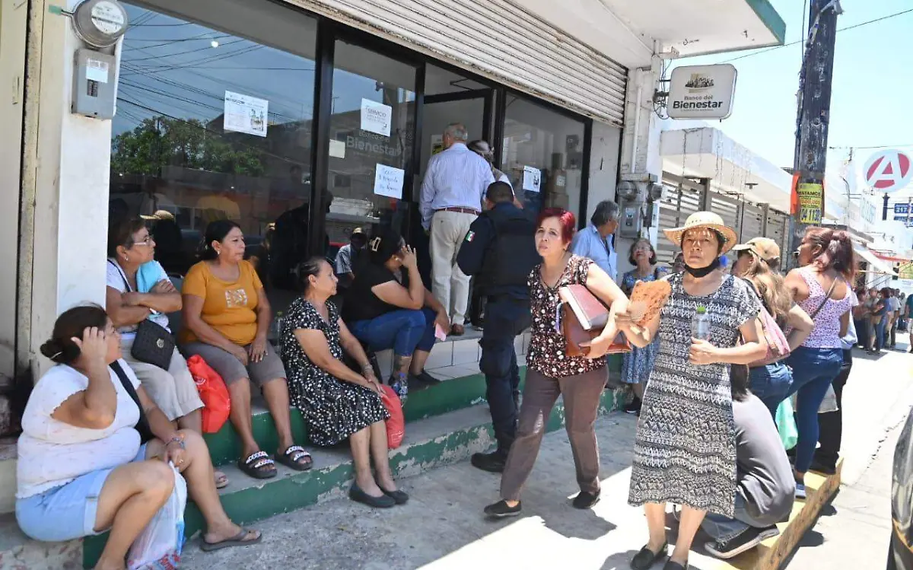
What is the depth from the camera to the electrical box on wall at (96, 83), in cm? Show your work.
Edges: (97, 51), (94, 118)
Real size across the view ≈ 29.5 cm
Size in the image = √((97 − 94)² + (118 − 51)²) = 67 px
Focal length ≈ 640 px
Depth = focal length × real size ÷ size in the image = 640 × 29.5 ÷ 67 = 281.8 cm
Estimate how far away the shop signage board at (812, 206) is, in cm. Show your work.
Edges: (810, 182), (810, 224)
Real size across the view ≈ 39.6 cm
Size in the image = 224 − 182 = 42 px
Depth = focal length × real size ÷ size in the image = 640 × 39.6 ÷ 42 = 603.4 cm
